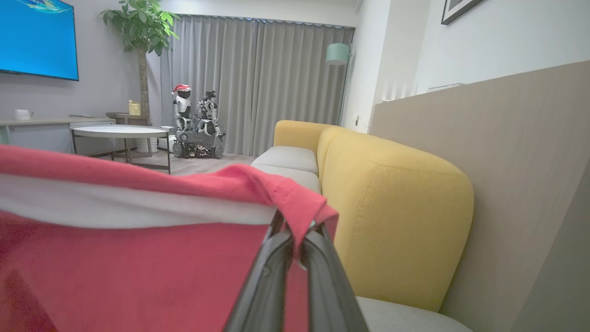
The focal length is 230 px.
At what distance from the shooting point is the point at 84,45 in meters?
2.318

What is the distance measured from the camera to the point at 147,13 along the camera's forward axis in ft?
8.785

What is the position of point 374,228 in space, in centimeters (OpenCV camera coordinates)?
(19.3, 10.9, 55.6)

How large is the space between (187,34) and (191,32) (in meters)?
0.068

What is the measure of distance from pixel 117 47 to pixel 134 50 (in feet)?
0.736

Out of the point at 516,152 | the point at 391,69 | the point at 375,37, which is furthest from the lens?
the point at 375,37

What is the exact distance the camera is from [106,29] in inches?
100.34

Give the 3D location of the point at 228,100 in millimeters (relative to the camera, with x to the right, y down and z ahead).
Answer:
(-1100, -1371, 3716)

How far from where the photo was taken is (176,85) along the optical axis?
3697mm

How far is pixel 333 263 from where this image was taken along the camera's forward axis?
0.218 ft

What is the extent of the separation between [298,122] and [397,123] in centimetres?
187.0

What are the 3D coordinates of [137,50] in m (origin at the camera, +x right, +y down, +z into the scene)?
(-2.136, -1.817, 2.988)

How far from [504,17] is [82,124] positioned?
10.161 feet

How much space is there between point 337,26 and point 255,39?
126.4 centimetres

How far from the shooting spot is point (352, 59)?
3.151 m

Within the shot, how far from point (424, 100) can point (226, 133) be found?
3.180m

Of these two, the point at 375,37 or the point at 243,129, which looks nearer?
the point at 375,37

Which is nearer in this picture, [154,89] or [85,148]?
[85,148]

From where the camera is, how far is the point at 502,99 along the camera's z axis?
0.520 meters

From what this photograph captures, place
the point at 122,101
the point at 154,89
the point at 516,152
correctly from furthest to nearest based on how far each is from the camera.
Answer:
the point at 154,89, the point at 122,101, the point at 516,152

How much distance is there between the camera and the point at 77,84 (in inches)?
90.90

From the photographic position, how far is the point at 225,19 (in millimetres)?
3424

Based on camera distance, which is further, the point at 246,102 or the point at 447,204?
the point at 246,102
